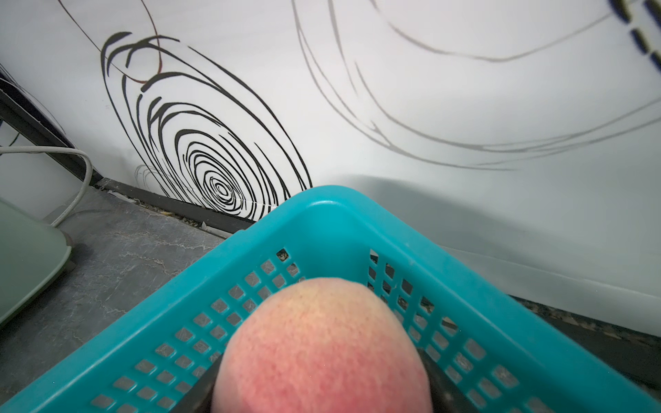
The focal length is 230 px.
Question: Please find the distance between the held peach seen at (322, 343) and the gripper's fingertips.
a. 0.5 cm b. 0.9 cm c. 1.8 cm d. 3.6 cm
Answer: d.

